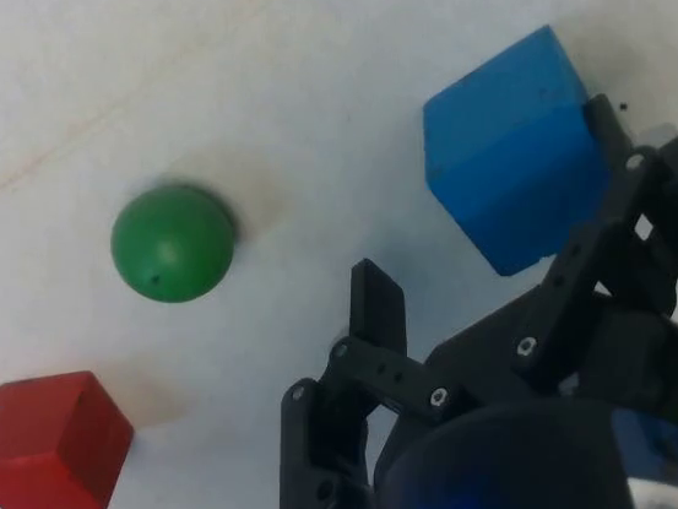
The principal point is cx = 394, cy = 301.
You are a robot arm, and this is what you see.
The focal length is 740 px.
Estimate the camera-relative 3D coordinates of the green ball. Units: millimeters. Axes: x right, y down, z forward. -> (-77, -22, 262)
